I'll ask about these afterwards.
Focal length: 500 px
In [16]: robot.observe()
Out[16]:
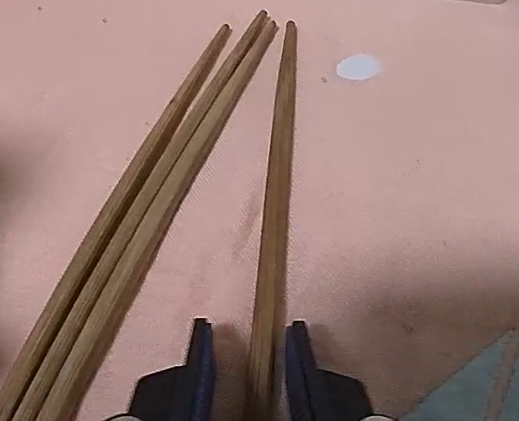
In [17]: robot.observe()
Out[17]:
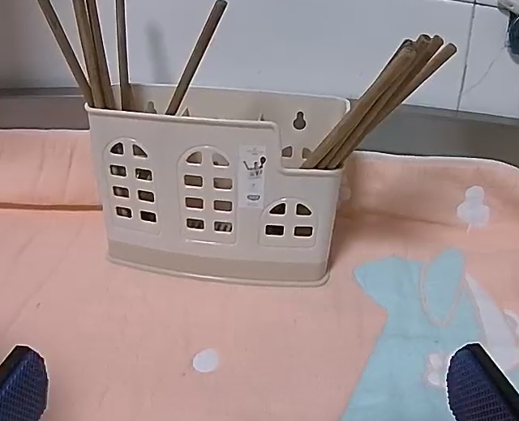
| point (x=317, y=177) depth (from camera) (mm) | 358 |
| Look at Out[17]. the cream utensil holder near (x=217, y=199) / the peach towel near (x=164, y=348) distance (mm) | 117 |
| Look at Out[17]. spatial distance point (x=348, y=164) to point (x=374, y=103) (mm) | 162 |
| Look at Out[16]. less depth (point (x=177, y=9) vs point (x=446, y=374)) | point (x=446, y=374) |
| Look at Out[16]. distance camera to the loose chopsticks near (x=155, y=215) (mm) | 160 |
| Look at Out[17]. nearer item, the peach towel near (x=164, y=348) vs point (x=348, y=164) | peach towel near (x=164, y=348) |
